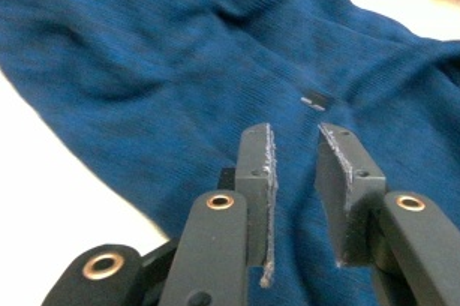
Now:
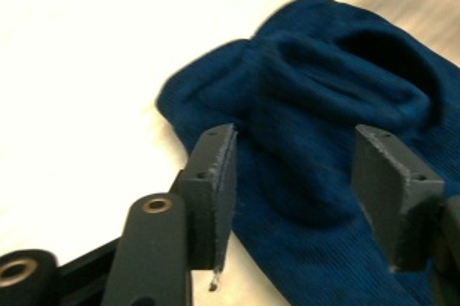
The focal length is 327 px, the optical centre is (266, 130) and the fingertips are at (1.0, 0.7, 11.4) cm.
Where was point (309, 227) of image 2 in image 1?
[112, 100]
